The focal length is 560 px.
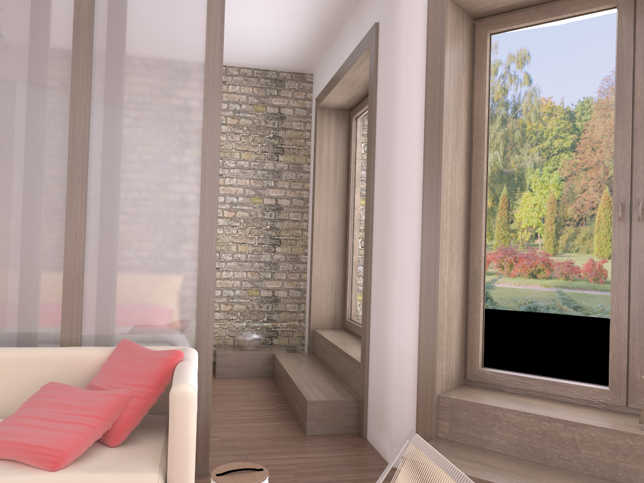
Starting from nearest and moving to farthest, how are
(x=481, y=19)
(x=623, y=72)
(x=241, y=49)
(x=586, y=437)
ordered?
(x=586, y=437) → (x=623, y=72) → (x=481, y=19) → (x=241, y=49)

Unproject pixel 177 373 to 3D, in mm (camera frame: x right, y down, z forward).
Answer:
(-606, 554, 2333)

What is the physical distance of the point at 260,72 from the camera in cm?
606

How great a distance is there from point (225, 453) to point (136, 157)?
187cm

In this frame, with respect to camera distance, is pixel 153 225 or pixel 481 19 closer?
pixel 153 225

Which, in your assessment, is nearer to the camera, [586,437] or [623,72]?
[586,437]

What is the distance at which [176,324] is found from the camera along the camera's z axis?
3.11 m

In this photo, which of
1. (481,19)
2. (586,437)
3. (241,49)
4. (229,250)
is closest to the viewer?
(586,437)

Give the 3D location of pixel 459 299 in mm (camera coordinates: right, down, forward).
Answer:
(834, 349, 3383)

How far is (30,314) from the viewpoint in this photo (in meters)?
2.99

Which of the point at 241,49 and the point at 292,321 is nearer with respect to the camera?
the point at 241,49

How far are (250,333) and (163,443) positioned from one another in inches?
131

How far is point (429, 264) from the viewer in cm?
320

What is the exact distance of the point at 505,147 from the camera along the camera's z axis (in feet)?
11.0

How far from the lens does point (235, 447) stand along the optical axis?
11.7ft

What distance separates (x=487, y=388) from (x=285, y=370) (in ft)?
6.52

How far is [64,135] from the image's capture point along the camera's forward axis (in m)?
3.04

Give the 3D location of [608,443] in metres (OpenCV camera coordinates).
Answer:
(1.35, 0.95, 2.63)

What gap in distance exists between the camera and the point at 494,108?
11.2 feet

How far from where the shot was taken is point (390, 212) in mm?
3510

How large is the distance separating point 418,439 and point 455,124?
221cm

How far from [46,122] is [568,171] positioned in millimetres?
2889

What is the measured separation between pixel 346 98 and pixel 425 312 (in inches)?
112
